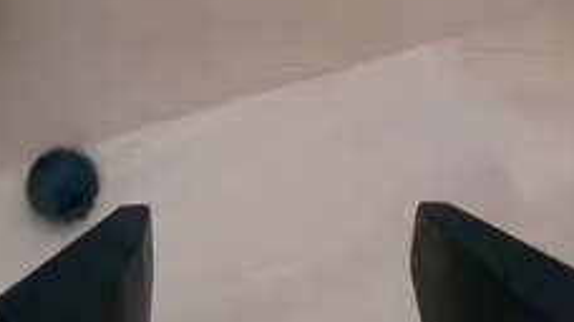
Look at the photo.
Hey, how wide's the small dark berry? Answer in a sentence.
I'd put it at 1.5cm.
